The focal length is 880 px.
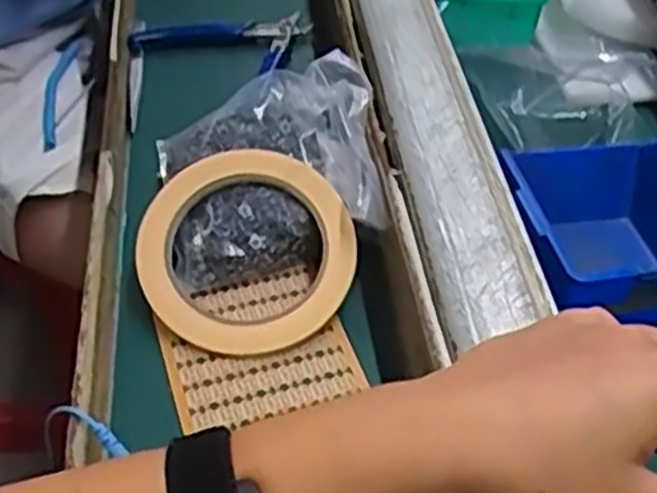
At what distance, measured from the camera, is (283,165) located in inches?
18.15

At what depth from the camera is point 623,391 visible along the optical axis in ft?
0.899

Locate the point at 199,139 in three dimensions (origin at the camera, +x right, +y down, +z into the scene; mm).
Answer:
(-70, -58, 476)

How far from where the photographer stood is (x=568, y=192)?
58.1 centimetres

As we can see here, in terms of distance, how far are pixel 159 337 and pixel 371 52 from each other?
0.696 feet

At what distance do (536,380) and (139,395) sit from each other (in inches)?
8.09

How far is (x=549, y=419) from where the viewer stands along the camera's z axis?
0.269 m

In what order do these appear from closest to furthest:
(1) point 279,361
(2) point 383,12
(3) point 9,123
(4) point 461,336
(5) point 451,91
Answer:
(4) point 461,336
(1) point 279,361
(5) point 451,91
(2) point 383,12
(3) point 9,123

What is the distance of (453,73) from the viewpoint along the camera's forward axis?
0.500m

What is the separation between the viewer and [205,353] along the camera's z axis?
16.58 inches

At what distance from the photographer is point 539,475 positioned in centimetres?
26.5

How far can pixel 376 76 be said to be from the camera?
50.1 centimetres

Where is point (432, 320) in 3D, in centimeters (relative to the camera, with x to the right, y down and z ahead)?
(4.4, 3.1, 36.6)

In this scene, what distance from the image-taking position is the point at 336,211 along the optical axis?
1.463ft

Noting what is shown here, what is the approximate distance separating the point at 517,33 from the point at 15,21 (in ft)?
1.441

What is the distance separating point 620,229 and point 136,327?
1.100 feet

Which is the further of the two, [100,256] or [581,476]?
[100,256]

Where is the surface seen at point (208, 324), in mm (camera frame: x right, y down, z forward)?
(-59, 38, 434)

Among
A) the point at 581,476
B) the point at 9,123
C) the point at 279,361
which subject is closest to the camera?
the point at 581,476

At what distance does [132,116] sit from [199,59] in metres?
0.073

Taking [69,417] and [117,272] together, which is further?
[117,272]

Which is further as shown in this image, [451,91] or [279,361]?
[451,91]

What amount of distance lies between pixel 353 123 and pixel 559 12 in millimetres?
333
